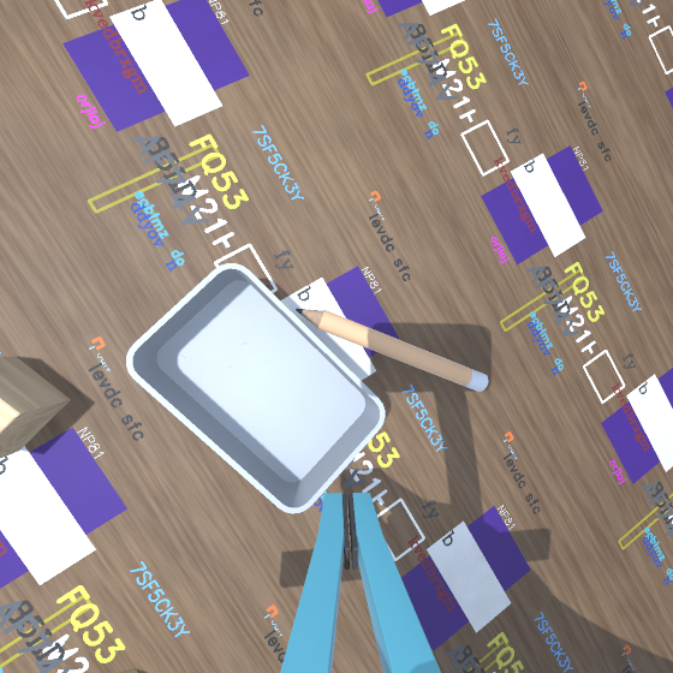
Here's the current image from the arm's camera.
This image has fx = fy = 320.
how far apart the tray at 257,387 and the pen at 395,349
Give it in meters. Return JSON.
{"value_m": 0.071}
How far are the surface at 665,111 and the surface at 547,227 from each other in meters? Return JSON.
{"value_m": 0.121}
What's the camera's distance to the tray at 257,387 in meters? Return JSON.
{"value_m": 0.157}
